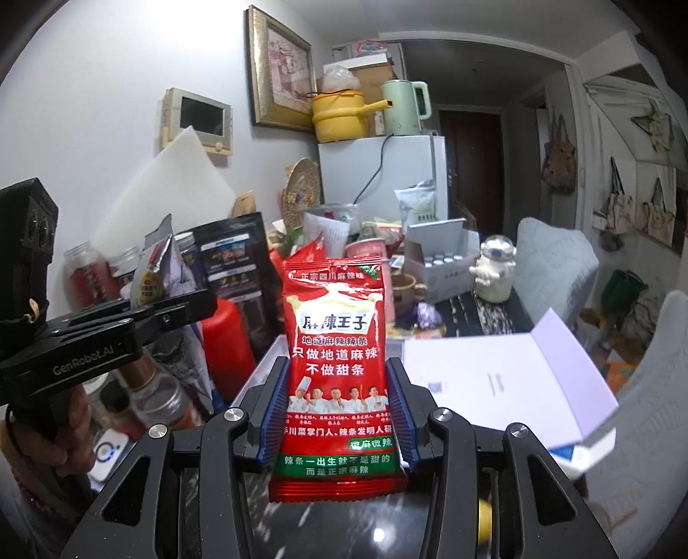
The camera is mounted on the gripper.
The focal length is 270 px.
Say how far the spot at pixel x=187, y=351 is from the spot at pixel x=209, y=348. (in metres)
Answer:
0.231 m.
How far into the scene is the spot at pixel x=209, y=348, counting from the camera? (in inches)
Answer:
13.7 in.
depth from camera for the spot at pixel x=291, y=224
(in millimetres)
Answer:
693 mm.
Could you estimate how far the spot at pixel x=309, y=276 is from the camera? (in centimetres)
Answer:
15.1 cm.
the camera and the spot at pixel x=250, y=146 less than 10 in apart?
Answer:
No.
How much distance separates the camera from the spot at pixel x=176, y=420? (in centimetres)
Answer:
26.5 cm.
